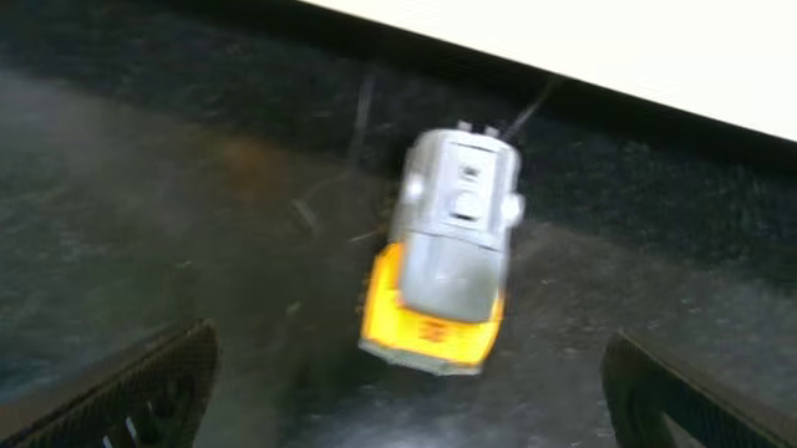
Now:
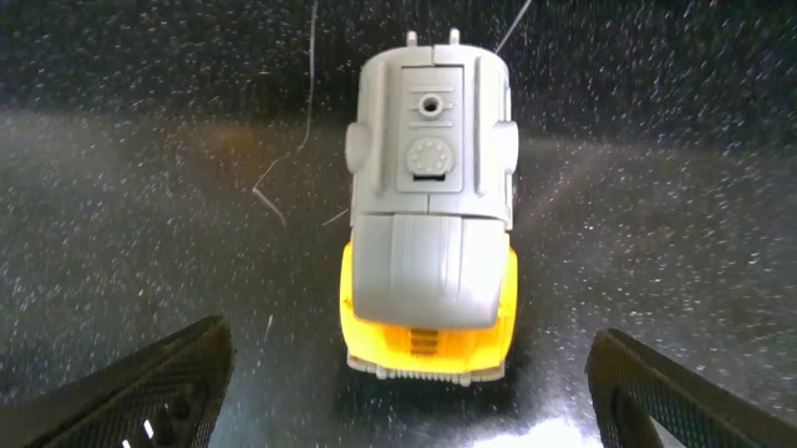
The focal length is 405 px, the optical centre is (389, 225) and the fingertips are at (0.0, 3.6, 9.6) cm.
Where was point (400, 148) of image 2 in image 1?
[447, 195]
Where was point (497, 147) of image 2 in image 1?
[507, 208]
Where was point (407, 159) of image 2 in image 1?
[452, 203]
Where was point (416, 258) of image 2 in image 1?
[448, 267]
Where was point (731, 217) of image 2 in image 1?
[639, 293]
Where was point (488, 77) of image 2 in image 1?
[508, 163]
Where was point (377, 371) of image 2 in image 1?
[386, 354]
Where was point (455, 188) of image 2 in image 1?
[479, 227]
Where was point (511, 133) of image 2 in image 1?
[516, 201]
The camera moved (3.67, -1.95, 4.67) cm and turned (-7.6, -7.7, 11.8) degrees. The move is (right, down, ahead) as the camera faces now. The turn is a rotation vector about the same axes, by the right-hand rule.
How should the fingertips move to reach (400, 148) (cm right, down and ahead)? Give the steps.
Same point in image 1: (447, 195)
Lens distortion: small
Without the rotation = (447, 195) rotated by (7.6, 7.7, -11.8) degrees = (492, 121)
Shift in x = 492 − 400 = 92 px
Pixels from centre = 492 − 389 = 103 px
Depth = (focal length × move right − pixels from centre × move ahead) ÷ shift = (405 × 3.67 − 103 × 4.67) ÷ 92 = (1486.35 − 481.01) ÷ 92 = 1005.34 ÷ 92 = 10.9 cm
Right of the camera = (x − centre x) × depth ÷ focal length = (400 − 389) × 10.9 ÷ 405 = 0.3 cm
Down from the camera = (y − centre y) × depth ÷ focal length = (148 − 225) × 10.9 ÷ 405 = -2.1 cm
From the fingertips = (right, down, depth) − fingertips = (0.3, -2.1, 10.9) − (0.0, 3.6, 9.6) = (0.3, -5.7, 1.3) cm
If I closed now, would that point be between the fingertips? no
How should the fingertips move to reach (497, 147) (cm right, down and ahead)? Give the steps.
Same point in image 1: (507, 208)
Lens distortion: small
Without the rotation = (507, 208) rotated by (7.6, 7.7, -11.8) degrees = (559, 120)
Shift in x = 559 − 497 = 62 px
Pixels from centre = 559 − 389 = 170 px
Depth = (focal length × move right − pixels from centre × move ahead) ÷ shift = (405 × 3.67 − 170 × 4.67) ÷ 62 = (1486.35 − 793.9) ÷ 62 = 692.45 ÷ 62 = 11.2 cm
Right of the camera = (x − centre x) × depth ÷ focal length = (497 − 389) × 11.2 ÷ 405 = 3.0 cm
Down from the camera = (y − centre y) × depth ÷ focal length = (147 − 225) × 11.2 ÷ 405 = -2.2 cm
From the fingertips = (right, down, depth) − fingertips = (3.0, -2.2, 11.2) − (0.0, 3.6, 9.6) = (3.0, -5.8, 1.6) cm
If I closed now, would that point be between the fingertips? no
